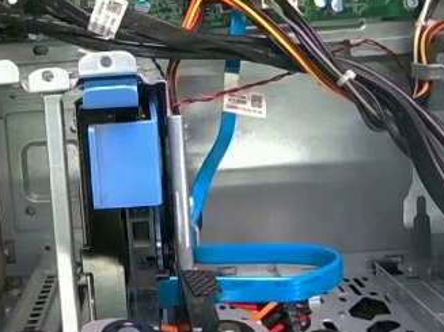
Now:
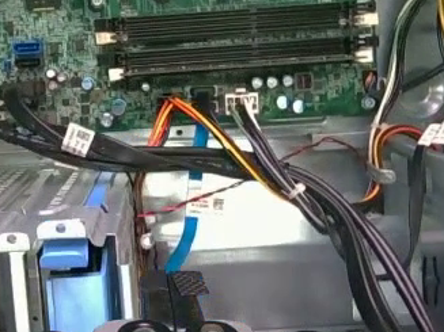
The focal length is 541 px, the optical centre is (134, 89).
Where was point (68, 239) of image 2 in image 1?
[115, 75]
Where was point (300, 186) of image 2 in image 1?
[350, 72]
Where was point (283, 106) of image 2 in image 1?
[321, 4]
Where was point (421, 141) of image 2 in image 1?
out of view
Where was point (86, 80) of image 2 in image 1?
out of view
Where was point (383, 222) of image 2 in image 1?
[438, 117]
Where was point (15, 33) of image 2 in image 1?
out of view
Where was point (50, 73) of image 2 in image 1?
out of view
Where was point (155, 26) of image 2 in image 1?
out of view
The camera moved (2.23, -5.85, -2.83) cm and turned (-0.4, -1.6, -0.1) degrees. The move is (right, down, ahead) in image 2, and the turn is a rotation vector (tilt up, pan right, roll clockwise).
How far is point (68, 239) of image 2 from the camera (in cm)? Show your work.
Same point in image 1: (115, 75)
Lens distortion: small
Corrected for the turn = (115, 75) rotated by (0.4, 1.6, 0.1) degrees = (130, 71)
Disparity in y = 71 - 239 = -168 px
Pixels from centre = 71 - 89 = -18 px
Depth = (focal length * move down - pixels from centre * move ahead) / disparity = (541 * (-5.85) - (-18) * (-2.83)) / (-168) = (-3164.85 - 50.94) / (-168) = -3215.79 / (-168) = 19.1 cm
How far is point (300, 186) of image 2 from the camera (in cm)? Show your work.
Same point in image 1: (350, 72)
Lens distortion: small
Corrected for the turn = (350, 72) rotated by (0.4, 1.6, 0.1) degrees = (368, 68)
Disparity in y = 68 - 186 = -118 px
Pixels from centre = 68 - 89 = -21 px
Depth = (focal length * move down - pixels from centre * move ahead) / disparity = (541 * (-5.85) - (-21) * (-2.83)) / (-118) = (-3164.85 - 59.43) / (-118) = -3224.28 / (-118) = 27.3 cm
